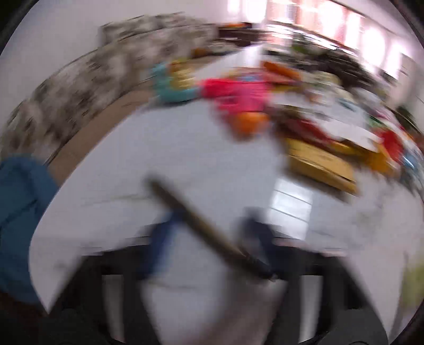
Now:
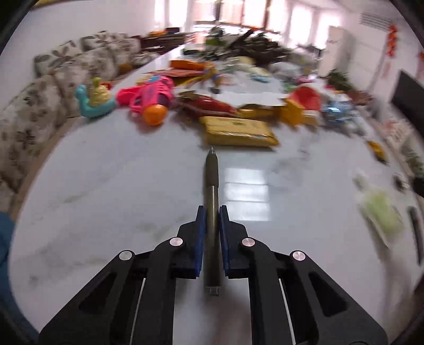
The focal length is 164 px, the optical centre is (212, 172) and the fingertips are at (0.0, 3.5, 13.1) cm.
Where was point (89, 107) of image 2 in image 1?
[169, 90]
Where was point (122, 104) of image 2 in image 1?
[205, 97]
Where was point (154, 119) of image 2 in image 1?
[249, 127]
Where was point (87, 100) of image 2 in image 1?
[167, 81]
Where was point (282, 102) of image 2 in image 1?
[373, 146]
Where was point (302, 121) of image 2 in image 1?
[382, 169]
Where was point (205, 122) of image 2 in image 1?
[293, 144]
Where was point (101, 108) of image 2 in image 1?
[180, 95]
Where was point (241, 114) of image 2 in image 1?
[333, 147]
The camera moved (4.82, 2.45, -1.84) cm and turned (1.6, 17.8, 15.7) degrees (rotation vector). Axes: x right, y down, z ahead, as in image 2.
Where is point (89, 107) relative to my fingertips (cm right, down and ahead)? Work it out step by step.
Match in image 1: (169, 90)
Lens distortion: too large to triangulate
Estimated depth ≈ 19.9 cm
Right of the camera ≈ -20.4 cm
Down from the camera ≈ -10.9 cm
Offset = (right, down, depth) - fingertips = (-20.4, -10.9, 19.9) - (0.0, 3.5, 13.1) = (-20.4, -14.4, 6.8) cm
Between the fingers? no
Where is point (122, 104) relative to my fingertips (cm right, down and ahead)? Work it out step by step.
Match in image 1: (205, 97)
Lens distortion: too large to triangulate
Estimated depth ≈ 25.2 cm
Right of the camera ≈ -16.7 cm
Down from the camera ≈ -12.6 cm
Offset = (right, down, depth) - fingertips = (-16.7, -12.6, 25.2) - (0.0, 3.5, 13.1) = (-16.7, -16.1, 12.1) cm
Between the fingers? no
